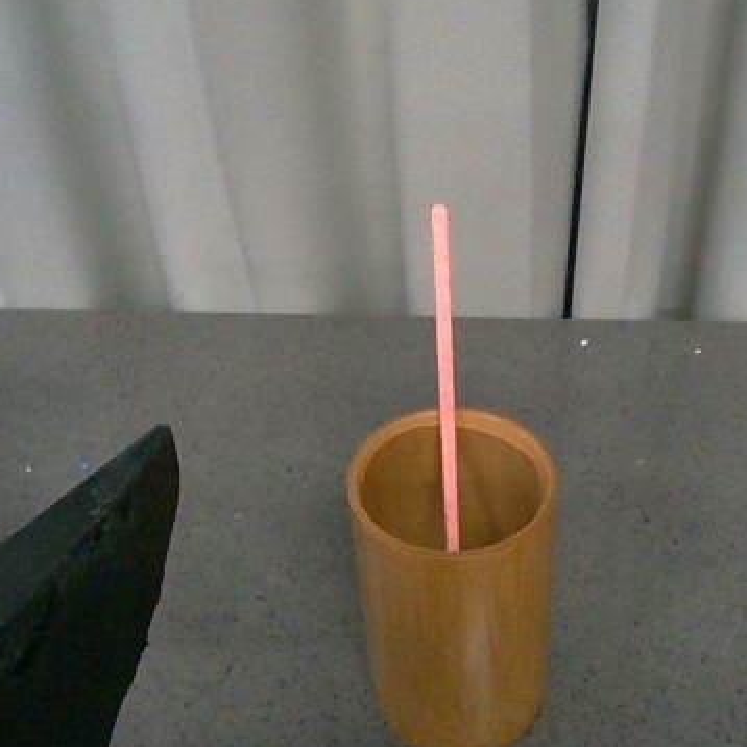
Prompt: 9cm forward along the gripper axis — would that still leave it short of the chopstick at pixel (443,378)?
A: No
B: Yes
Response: B: Yes

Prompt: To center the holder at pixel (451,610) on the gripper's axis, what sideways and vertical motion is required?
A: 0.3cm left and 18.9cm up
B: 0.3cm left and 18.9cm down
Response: B: 0.3cm left and 18.9cm down

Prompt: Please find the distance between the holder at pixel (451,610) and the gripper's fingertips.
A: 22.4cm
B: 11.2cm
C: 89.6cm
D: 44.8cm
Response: A: 22.4cm

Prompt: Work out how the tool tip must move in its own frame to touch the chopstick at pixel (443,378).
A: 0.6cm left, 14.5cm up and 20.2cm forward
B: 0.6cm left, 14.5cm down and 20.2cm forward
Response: B: 0.6cm left, 14.5cm down and 20.2cm forward

